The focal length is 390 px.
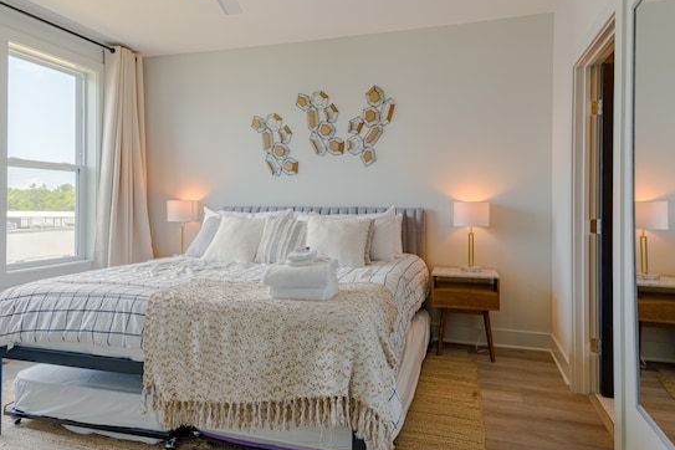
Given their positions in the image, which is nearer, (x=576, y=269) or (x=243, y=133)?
(x=576, y=269)

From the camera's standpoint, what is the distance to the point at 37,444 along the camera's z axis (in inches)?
82.3

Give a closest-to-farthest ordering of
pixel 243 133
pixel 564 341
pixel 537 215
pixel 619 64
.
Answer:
pixel 619 64 < pixel 564 341 < pixel 537 215 < pixel 243 133

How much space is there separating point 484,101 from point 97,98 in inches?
155

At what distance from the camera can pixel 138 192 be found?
4317 millimetres

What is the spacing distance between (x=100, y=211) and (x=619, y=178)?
14.5ft

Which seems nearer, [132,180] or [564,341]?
[564,341]

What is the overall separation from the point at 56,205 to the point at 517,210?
4.40 m

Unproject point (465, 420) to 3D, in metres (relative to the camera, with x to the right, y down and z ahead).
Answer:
(0.73, 1.10, 2.18)

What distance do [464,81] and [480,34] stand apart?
43cm

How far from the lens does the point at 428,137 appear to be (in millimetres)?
3502

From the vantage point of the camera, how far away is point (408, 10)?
125 inches

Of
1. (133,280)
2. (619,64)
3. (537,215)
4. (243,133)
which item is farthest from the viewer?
(243,133)

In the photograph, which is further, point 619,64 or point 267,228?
point 267,228

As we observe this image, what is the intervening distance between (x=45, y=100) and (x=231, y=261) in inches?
102

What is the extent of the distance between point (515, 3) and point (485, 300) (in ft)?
7.89

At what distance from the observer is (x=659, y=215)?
1.34m

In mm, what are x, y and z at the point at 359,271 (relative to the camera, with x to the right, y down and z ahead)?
(155, 309, 2591)

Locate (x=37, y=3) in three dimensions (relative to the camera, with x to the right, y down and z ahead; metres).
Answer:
(-2.49, -1.86, 3.29)

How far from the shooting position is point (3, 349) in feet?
7.05

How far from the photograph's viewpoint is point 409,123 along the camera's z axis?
3.54 metres

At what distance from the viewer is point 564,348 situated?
9.02ft

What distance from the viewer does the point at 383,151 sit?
143 inches
